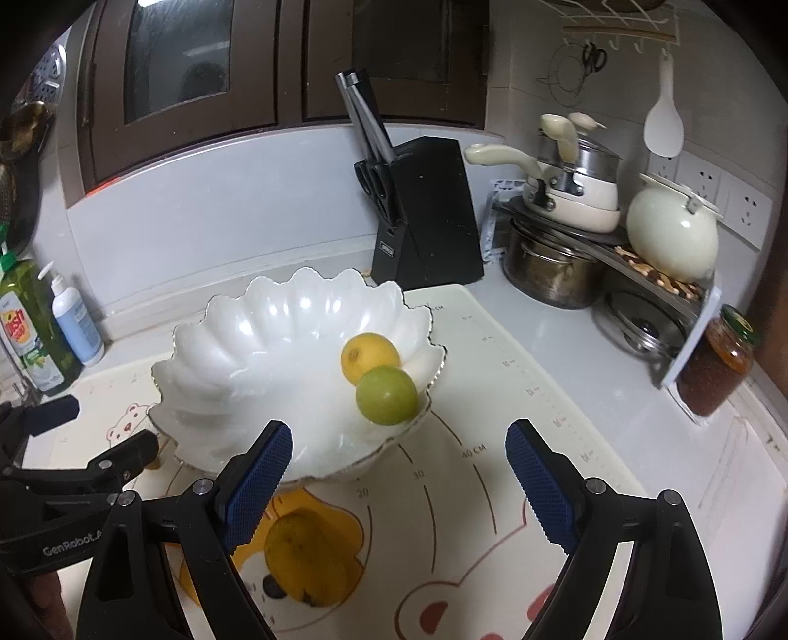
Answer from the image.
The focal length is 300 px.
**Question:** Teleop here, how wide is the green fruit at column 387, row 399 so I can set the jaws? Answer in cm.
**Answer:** 4.9 centimetres.

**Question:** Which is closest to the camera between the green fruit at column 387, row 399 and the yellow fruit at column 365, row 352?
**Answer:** The green fruit.

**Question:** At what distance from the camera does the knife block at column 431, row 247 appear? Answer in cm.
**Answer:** 41.6 centimetres.

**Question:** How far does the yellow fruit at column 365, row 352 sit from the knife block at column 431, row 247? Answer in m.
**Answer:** 0.213 metres.

